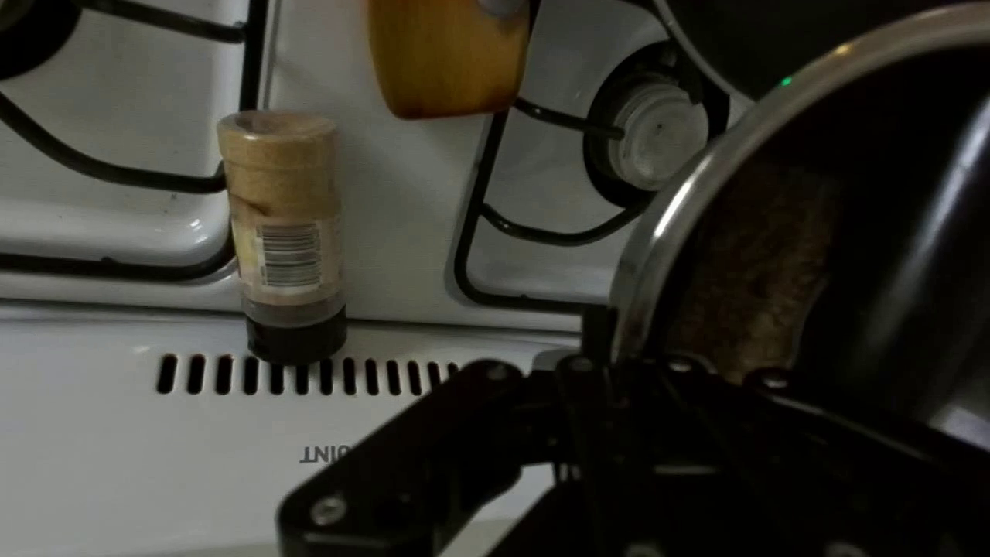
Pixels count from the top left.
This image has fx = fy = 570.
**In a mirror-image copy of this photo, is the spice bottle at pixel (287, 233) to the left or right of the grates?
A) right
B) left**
B

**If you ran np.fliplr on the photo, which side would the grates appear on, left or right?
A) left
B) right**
B

